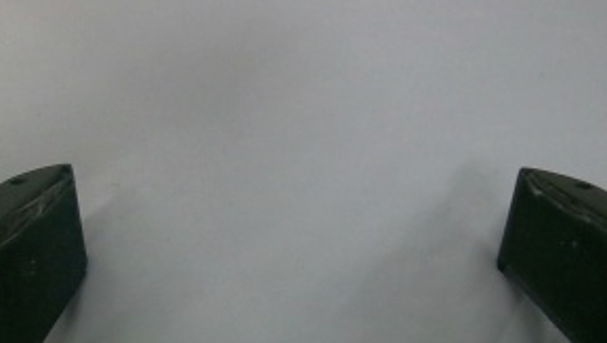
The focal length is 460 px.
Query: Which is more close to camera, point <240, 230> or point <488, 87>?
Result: Point <240, 230>.
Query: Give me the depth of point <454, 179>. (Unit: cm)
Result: 11.1 centimetres.
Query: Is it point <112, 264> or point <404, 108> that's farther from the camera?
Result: Point <404, 108>.
